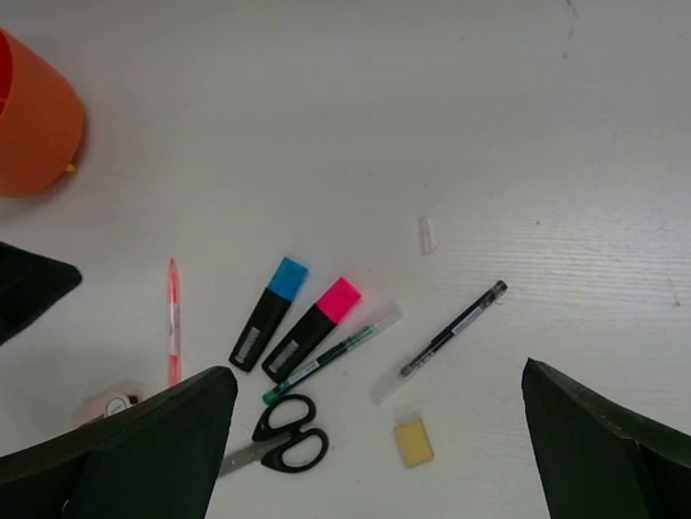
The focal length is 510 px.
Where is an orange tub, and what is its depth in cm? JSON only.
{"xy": [33, 115], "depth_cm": 44.8}
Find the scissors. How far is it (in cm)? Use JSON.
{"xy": [272, 440], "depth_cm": 42.7}
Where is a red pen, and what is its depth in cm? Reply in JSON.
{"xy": [172, 267], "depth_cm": 47.7}
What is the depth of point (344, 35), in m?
0.486
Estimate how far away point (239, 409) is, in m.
0.441
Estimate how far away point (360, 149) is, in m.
0.462
